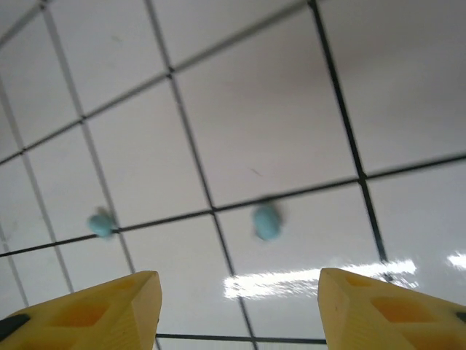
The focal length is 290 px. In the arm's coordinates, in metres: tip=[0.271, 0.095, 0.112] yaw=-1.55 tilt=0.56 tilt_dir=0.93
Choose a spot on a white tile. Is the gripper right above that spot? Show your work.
White tile: pixel (264, 114)
Where the gripper would land: (305, 215)
Gap right in the picture ≈ -0.024 m
Gap up in the picture ≈ 0.062 m
Picture right, in the arm's axes = (cos(yaw), sin(yaw)) = (cos(-1.55), sin(-1.55)) = (0.021, -1.000)
Picture up, in the arm's axes = (-sin(yaw), cos(yaw)) = (1.000, 0.021)
Move = gap right · picture right + gap up · picture up = -0.024 · (0.021, -1.000) + 0.062 · (1.000, 0.021) = (0.061, 0.025) m
New position = tip + move = (0.271, 0.095) + (0.061, 0.025) = (0.332, 0.120) m
Distance to move = √(0.061² + 0.025²) = 0.066 m
Lined up (within 0.02 m)? 0.066 ≥ 0.02, so no
